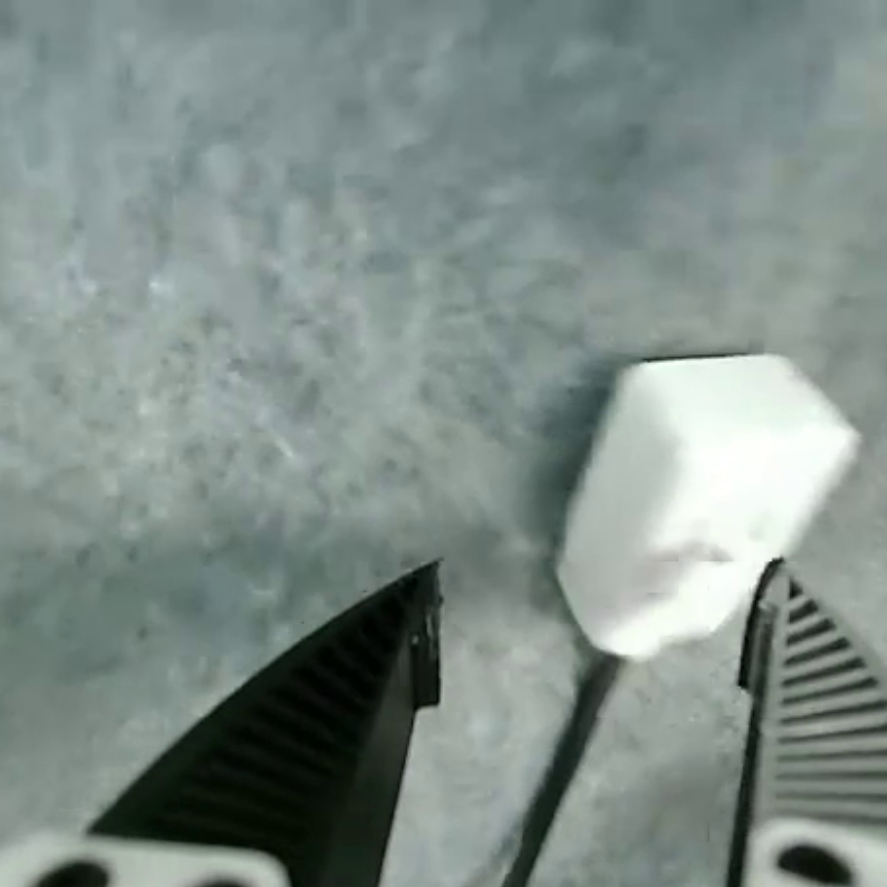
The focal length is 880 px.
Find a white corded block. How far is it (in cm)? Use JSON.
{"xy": [696, 490], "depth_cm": 12.3}
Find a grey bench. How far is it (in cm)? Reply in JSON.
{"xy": [162, 293], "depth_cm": 12.1}
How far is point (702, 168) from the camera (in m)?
0.127
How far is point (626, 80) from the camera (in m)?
0.118
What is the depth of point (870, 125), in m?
0.129
